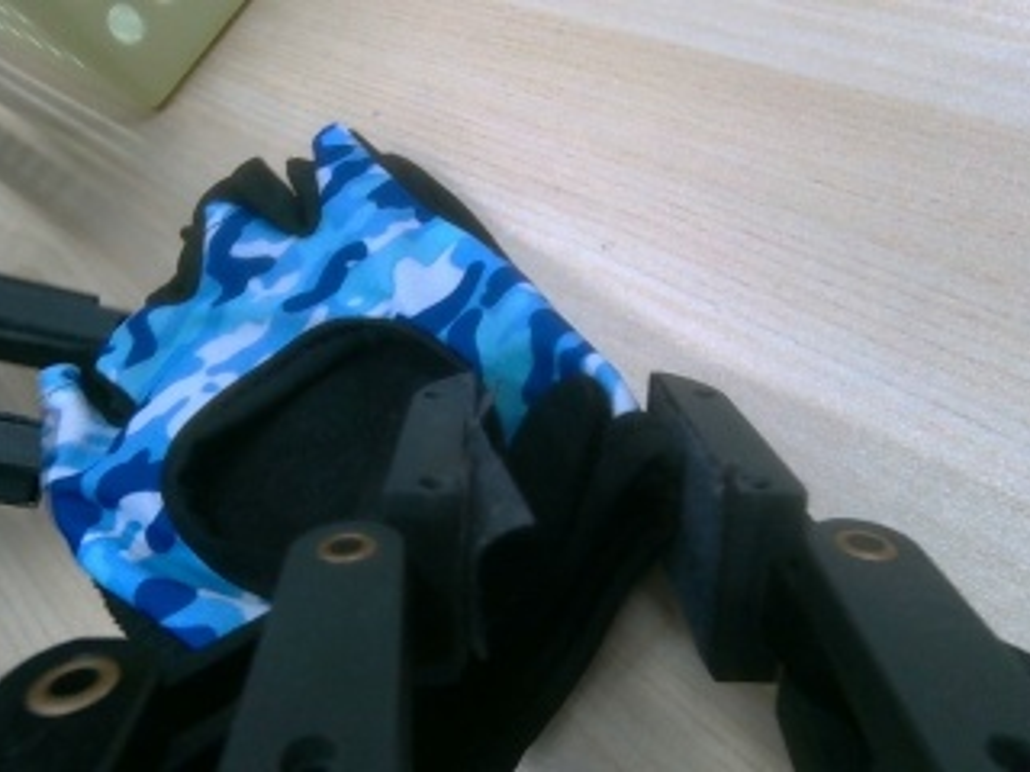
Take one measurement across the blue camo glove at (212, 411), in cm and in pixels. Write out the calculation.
Real size ≈ 7.3 cm
Opposite edges: (49, 502), (497, 255)
Apparent size = √((497 - 49)² + (502 - 255)²) = 512 px
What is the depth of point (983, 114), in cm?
11.4
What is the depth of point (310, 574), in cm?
6.2
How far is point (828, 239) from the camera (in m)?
0.117
